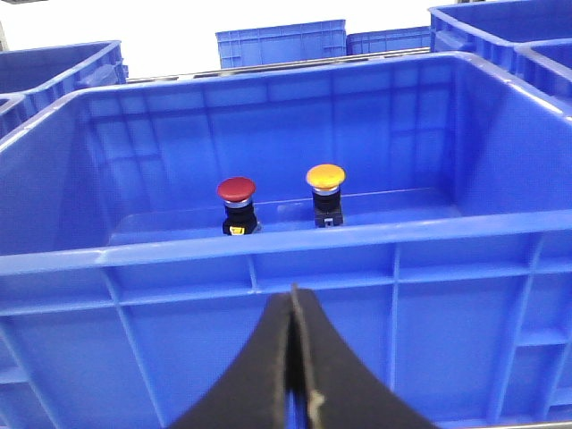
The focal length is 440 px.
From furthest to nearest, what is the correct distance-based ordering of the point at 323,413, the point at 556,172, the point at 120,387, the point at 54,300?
the point at 556,172, the point at 120,387, the point at 54,300, the point at 323,413

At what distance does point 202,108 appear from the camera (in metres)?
0.479

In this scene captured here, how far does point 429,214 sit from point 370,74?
0.543ft

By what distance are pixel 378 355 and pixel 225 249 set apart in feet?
0.351

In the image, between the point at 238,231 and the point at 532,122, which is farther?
the point at 238,231

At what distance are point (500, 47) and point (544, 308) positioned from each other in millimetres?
354

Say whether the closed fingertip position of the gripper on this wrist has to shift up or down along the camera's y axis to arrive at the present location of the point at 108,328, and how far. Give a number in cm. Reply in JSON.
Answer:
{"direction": "down", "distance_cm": 3.2}

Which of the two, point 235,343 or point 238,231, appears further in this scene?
point 238,231

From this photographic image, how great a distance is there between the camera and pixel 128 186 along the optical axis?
0.525 meters

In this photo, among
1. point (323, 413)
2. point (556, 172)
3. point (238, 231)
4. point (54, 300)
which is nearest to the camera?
point (323, 413)

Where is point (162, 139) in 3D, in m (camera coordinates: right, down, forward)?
(-0.144, -0.074, 0.497)

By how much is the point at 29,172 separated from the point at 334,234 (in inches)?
11.71

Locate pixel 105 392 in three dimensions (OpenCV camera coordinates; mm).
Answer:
(-106, 109, 256)

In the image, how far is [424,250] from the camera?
20.6 centimetres

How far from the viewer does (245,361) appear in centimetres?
8.1

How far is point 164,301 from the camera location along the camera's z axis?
21.8cm

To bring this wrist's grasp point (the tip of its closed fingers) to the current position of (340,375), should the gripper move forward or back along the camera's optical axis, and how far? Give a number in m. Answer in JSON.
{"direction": "back", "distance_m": 0.042}

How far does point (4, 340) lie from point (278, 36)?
4.294 feet

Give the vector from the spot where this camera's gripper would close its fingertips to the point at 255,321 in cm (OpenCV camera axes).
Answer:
(-1.9, 2.9, 11.2)

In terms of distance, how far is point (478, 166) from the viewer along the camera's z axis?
425 mm

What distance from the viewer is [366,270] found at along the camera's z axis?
213 millimetres

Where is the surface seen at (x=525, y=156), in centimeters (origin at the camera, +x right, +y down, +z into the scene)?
(18.2, -3.7, 33.9)

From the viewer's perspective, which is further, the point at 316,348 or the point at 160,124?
the point at 160,124

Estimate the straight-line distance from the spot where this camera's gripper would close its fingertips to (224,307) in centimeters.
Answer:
11.5

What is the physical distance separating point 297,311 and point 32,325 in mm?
191

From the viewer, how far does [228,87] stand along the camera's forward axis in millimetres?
468

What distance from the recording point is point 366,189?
20.99 inches
